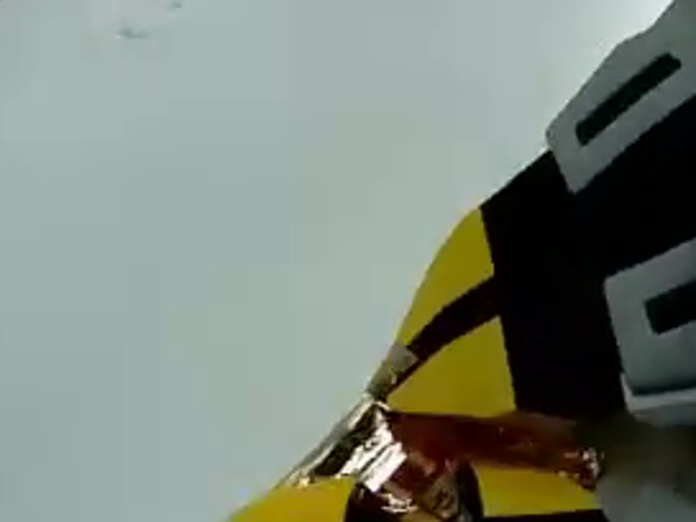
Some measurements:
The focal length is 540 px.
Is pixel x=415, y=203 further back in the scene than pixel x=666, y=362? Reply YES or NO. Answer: YES
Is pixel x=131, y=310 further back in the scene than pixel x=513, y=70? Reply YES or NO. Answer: NO
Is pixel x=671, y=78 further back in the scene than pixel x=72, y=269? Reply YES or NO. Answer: NO
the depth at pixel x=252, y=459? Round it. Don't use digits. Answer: fourteen centimetres
